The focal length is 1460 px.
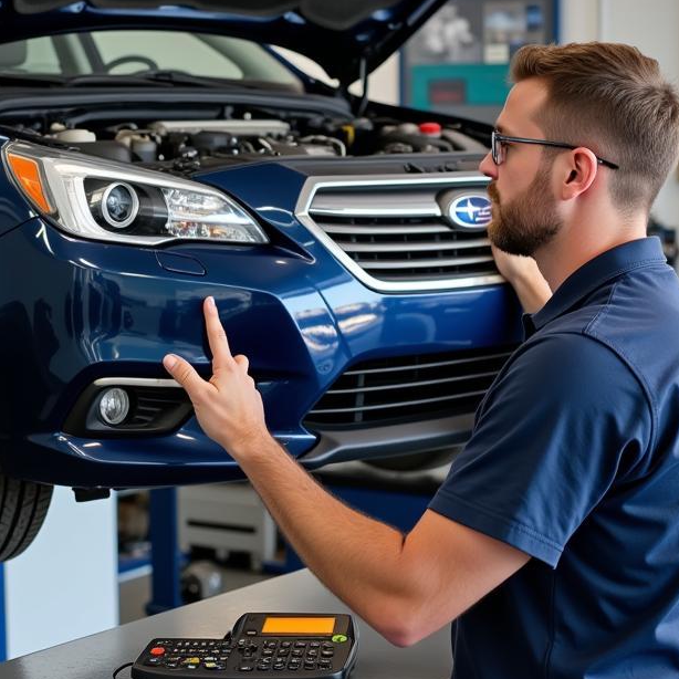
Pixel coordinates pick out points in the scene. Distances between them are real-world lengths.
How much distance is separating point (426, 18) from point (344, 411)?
125 cm

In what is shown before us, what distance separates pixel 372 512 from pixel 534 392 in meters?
2.84

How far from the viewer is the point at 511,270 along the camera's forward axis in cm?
278

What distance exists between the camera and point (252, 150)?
2854 millimetres

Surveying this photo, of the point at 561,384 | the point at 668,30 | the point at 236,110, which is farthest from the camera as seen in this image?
the point at 668,30

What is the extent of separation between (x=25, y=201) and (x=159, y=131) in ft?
2.00

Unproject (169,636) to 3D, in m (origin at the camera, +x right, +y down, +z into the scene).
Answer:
(-0.24, 0.41, 2.01)

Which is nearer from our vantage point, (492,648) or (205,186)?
(492,648)

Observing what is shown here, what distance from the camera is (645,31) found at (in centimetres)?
857

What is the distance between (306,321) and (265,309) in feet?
0.26

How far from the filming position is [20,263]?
2.31m

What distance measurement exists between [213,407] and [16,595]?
9.79ft

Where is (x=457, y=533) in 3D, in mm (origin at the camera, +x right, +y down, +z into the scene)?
(131, 216, 1636)

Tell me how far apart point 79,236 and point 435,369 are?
76cm

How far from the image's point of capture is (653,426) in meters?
1.63

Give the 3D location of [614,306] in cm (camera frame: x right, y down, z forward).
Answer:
(32, -4, 171)

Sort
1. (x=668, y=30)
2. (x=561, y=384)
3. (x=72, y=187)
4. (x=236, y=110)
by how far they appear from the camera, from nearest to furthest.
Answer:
(x=561, y=384) < (x=72, y=187) < (x=236, y=110) < (x=668, y=30)

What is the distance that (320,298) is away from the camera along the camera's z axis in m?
2.46

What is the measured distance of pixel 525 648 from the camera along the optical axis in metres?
1.70

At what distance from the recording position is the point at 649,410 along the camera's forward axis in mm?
1630

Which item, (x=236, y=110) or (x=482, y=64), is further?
(x=482, y=64)

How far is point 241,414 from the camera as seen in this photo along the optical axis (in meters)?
1.81
